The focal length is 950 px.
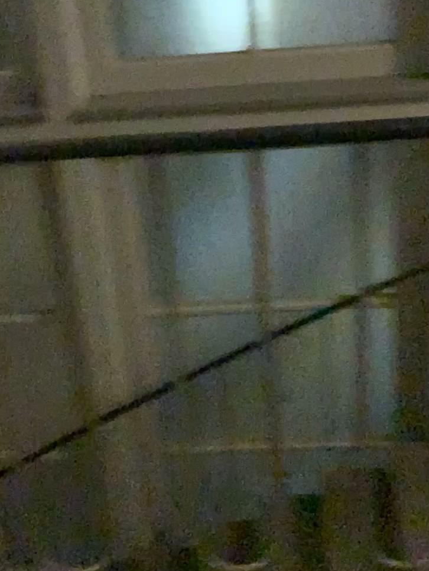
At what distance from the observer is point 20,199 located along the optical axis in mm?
4315

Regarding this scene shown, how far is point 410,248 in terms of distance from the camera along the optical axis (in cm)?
444

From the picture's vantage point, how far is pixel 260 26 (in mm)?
3956

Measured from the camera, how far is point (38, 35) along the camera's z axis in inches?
153

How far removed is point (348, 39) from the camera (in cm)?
393

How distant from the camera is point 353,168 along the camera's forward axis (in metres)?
4.35

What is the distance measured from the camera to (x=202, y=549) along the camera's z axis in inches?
191

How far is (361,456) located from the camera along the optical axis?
4.84 meters

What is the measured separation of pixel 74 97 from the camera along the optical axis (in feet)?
13.2
